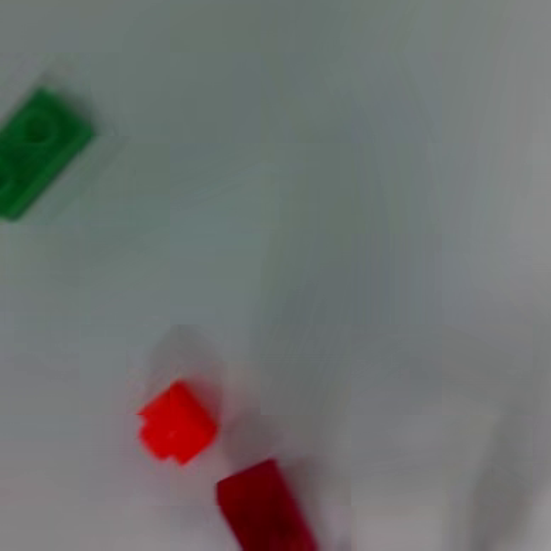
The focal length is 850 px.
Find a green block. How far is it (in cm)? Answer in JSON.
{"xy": [43, 136], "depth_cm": 22.0}
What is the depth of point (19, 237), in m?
0.224
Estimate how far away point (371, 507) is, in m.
0.209
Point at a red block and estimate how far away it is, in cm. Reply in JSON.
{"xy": [177, 429], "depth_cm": 20.7}
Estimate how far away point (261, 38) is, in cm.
21.9
